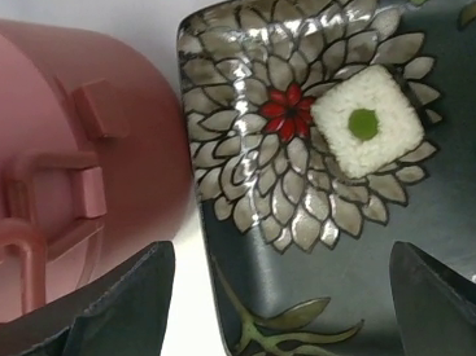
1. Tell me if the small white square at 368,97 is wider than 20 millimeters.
yes
